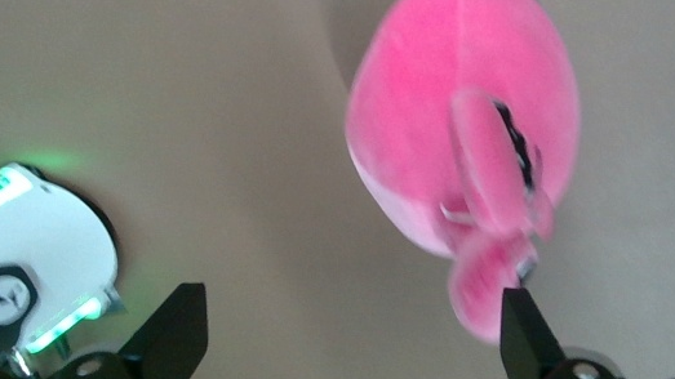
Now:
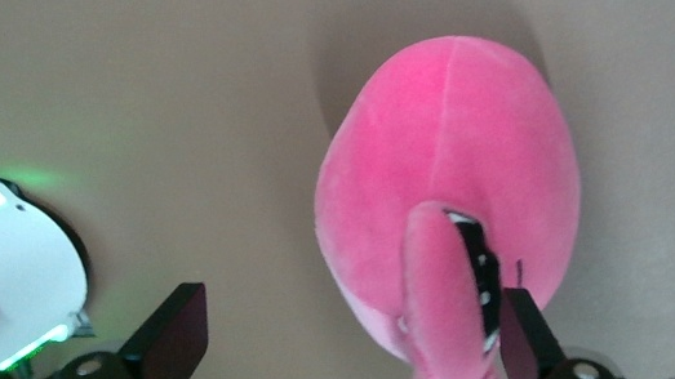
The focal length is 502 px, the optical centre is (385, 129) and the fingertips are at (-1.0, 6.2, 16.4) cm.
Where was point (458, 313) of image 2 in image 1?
[507, 164]
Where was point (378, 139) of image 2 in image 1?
[405, 58]
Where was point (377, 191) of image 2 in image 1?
[410, 99]
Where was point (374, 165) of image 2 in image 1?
[405, 79]
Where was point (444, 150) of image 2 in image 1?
[466, 58]
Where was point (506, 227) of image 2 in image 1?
[526, 116]
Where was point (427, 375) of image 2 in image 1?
[484, 221]
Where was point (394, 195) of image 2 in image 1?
[426, 99]
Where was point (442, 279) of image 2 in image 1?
[491, 139]
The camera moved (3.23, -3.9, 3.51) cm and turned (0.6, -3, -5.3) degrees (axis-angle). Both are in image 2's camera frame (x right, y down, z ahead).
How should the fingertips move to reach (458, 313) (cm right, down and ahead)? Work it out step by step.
Match in image 1: (507, 164)
Lens distortion: small
Without the rotation = (507, 164) rotated by (-0.6, 3, 5.3) degrees = (531, 182)
Disparity in y = 182 − 313 = -131 px
Pixels from centre = 182 − 129 = 53 px
Depth = (focal length × move down − pixels from centre × move ahead) ÷ disparity = (502 × (-3.9) − 53 × 3.51) ÷ (-131) = (-1957.8 − 186.03) ÷ (-131) = -2143.83 ÷ (-131) = 16.4 cm
Right of the camera = (x − centre x) × depth ÷ focal length = (458 − 385) × 16.4 ÷ 502 = 2.4 cm
Down from the camera = (y − centre y) × depth ÷ focal length = (313 − 129) × 16.4 ÷ 502 = 6.0 cm
From the fingertips = (right, down, depth) − fingertips = (2.4, 6.0, 16.4) − (-1.0, 6.2, 16.4) = (3.4, -0.2, 0.0) cm
Between the fingers? maybe
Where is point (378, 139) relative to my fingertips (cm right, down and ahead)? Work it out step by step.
Match in image 1: (405, 58)
Lens distortion: small
Without the rotation = (405, 58) rotated by (-0.6, 3, 5.3) degrees = (438, 66)
Disparity in y = 66 − 139 = -73 px
Pixels from centre = 66 − 129 = -63 px
Depth = (focal length × move down − pixels from centre × move ahead) ÷ disparity = (502 × (-3.9) − (-63) × 3.51) ÷ (-73) = (-1957.8 − (-221.13)) ÷ (-73) = -1736.67 ÷ (-73) = 23.8 cm
Right of the camera = (x − centre x) × depth ÷ focal length = (378 − 385) × 23.8 ÷ 502 = -0.3 cm
Down from the camera = (y − centre y) × depth ÷ focal length = (139 − 129) × 23.8 ÷ 502 = 0.5 cm
From the fingertips = (right, down, depth) − fingertips = (-0.3, 0.5, 23.8) − (-1.0, 6.2, 16.4) = (0.7, -5.7, 7.4) cm
Between the fingers? no
